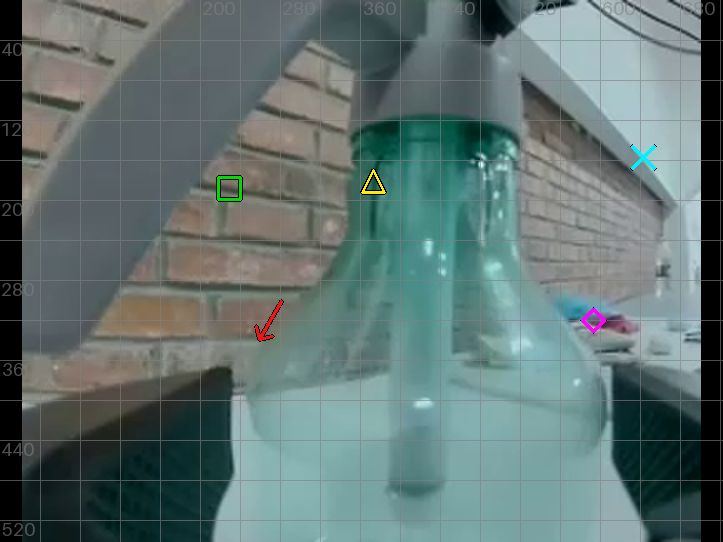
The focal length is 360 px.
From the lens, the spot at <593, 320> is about 28.1 inches away.
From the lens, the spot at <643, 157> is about 48.4 inches away.
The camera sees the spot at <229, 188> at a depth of 16.5 inches.
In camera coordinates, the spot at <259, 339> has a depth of 17.7 inches.
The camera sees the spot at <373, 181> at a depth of 4.3 inches.
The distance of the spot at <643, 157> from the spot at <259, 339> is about 65.9 inches.
